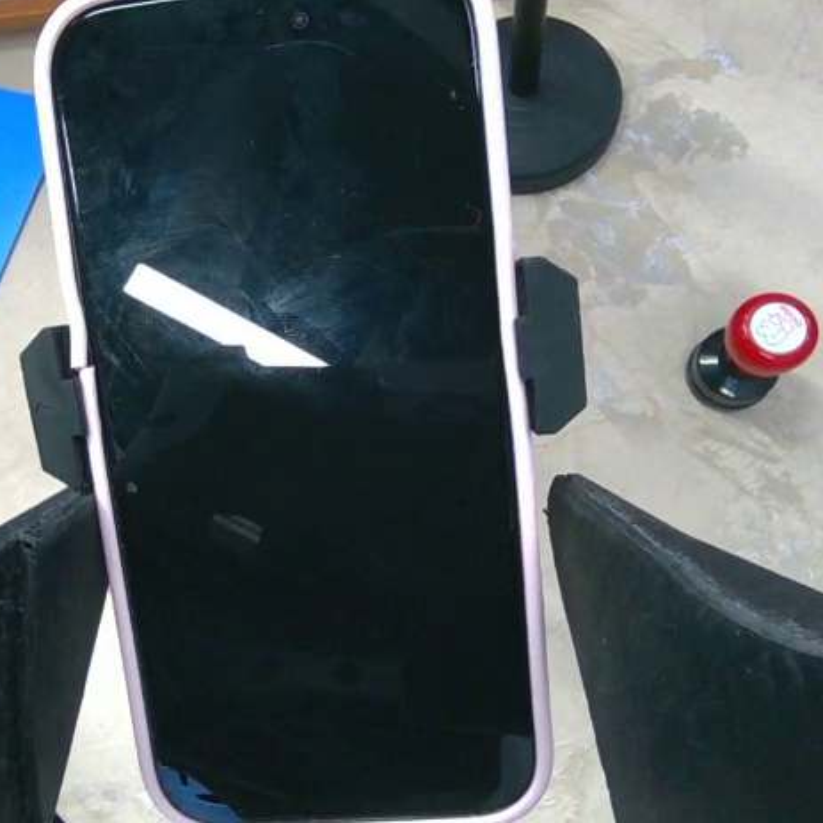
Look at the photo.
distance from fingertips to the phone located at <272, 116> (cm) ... 6.8
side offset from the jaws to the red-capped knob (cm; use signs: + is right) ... 18.8
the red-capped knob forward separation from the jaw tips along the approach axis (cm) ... 15.2
